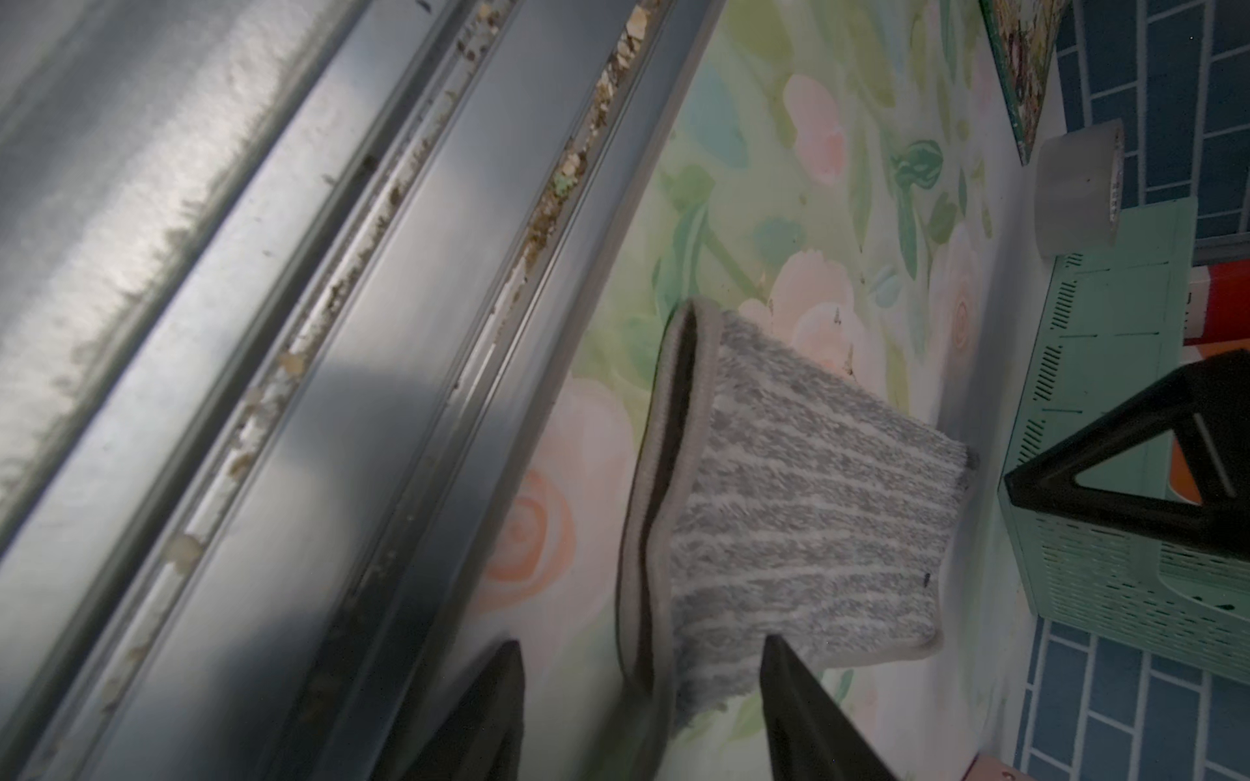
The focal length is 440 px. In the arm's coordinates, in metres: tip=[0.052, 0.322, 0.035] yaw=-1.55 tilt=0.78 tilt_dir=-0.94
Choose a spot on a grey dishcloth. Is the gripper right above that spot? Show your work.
Grey dishcloth: pixel (796, 500)
Going straight down, the gripper lands at: (580, 613)
Error right in the picture ≈ 0.085 m
Error up in the picture ≈ 0.016 m
Picture right, in the arm's axes = (cos(yaw), sin(yaw)) = (cos(-1.55), sin(-1.55)) = (0.021, -1.000)
Picture up, in the arm's axes = (-sin(yaw), cos(yaw)) = (1.000, 0.021)
Move = error right × picture right + error up × picture up = 0.085 × (0.021, -1.000) + 0.016 × (1.000, 0.021) = (0.018, -0.085) m
Goal = tip + move = (0.052, 0.322) + (0.018, -0.085) = (0.070, 0.237) m
Distance to move = √(0.018² + (-0.085)²) = 0.087 m
Lined up (within 0.02 m)? 0.087 ≥ 0.02, so no
